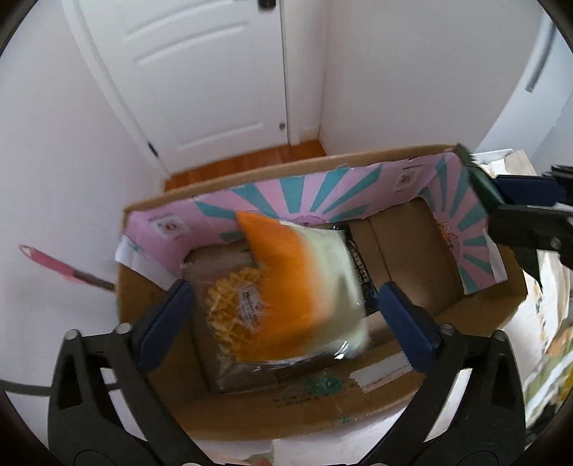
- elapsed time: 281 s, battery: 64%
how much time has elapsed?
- 281 seconds
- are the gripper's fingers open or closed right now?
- the gripper is open, with its fingers spread apart.
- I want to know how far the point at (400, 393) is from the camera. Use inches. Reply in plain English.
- The camera is 3.3 inches from the point at (400, 393).
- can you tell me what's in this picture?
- a robot gripper is over an open cardboard box with a pink and teal striped lining, holding an orange and cream packet, a clear bag of snack-like pieces and something dark.
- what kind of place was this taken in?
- it's indoors, in a room with pale walls and a white door.
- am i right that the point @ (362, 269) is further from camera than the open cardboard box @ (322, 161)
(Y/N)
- Y
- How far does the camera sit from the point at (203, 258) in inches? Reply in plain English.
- 8.2 inches from the camera.
